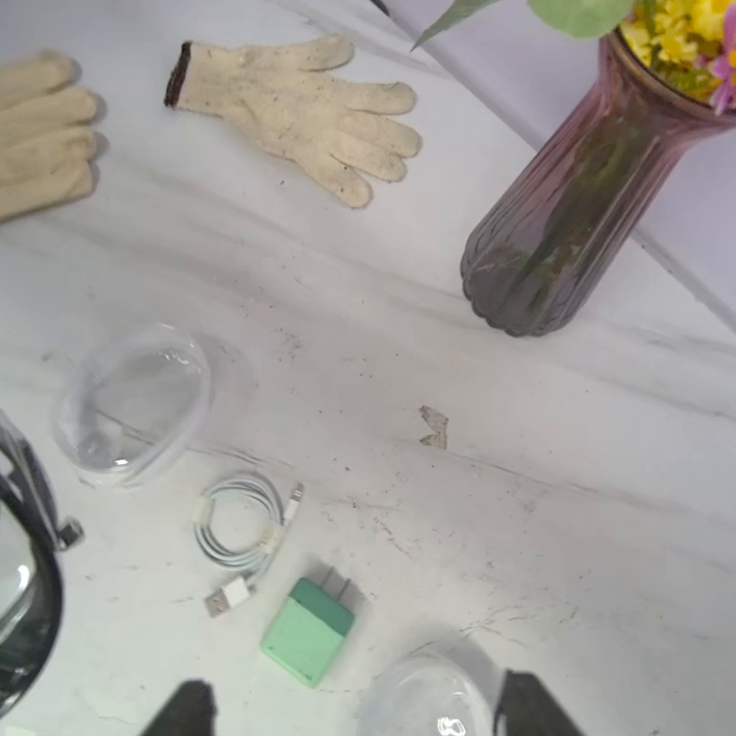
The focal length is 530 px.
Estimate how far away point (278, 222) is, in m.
0.439
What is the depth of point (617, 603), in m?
0.379
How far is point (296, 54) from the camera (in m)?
0.500
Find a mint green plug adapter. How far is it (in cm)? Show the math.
Location: (302, 644)
Opposite edges: (283, 607), (342, 642)
Apparent span = sqrt((342 - 283)^2 + (642 - 607)^2) = 69 px
Actual span: about 4.0 cm
Depth = focal length * actual span / apparent span = 530 * 4.0 / 69 = 30.7 cm
